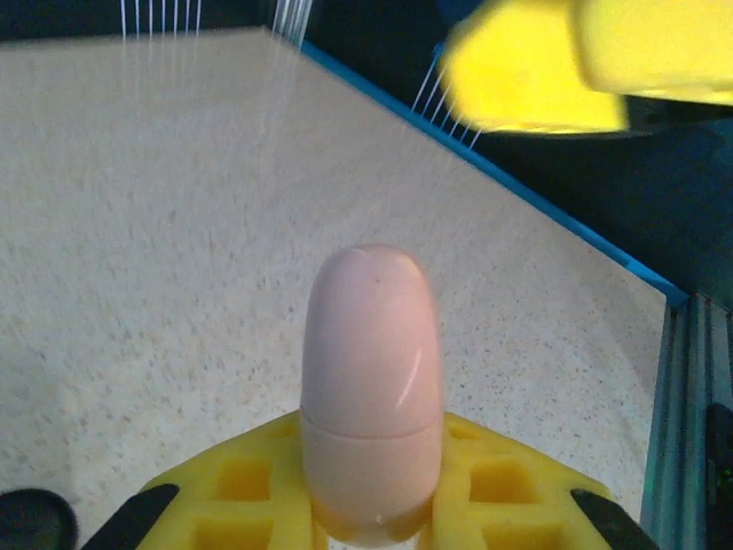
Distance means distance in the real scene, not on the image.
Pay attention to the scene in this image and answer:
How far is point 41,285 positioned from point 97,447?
119mm

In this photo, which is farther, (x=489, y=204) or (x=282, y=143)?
(x=489, y=204)

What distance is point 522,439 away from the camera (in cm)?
32.9

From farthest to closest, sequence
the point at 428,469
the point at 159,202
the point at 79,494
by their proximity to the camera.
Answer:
the point at 159,202, the point at 79,494, the point at 428,469

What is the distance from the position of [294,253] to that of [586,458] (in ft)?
0.93

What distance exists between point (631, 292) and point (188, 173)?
0.51m

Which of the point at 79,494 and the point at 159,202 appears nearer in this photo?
the point at 79,494

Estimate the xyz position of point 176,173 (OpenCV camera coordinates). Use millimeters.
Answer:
(-171, -91, 402)

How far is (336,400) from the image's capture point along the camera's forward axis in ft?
0.18

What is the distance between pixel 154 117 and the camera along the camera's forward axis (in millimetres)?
448

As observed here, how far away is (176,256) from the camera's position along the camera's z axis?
337mm

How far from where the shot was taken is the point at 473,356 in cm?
37.0

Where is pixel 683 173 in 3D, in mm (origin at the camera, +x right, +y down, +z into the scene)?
(387, -123, 538)

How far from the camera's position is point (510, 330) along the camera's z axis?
40.8 centimetres

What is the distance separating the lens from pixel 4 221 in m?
0.31

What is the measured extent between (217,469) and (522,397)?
13.19 inches

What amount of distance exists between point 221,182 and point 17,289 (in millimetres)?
186

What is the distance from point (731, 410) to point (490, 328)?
9.81 inches

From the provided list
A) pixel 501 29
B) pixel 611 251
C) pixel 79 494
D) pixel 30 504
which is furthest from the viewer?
pixel 611 251

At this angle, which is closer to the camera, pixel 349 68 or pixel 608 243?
pixel 608 243

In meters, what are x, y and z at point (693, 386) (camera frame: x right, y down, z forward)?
(0.334, 0.115, 0.451)

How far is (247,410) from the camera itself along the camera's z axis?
0.27m

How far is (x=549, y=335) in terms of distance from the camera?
1.383 ft
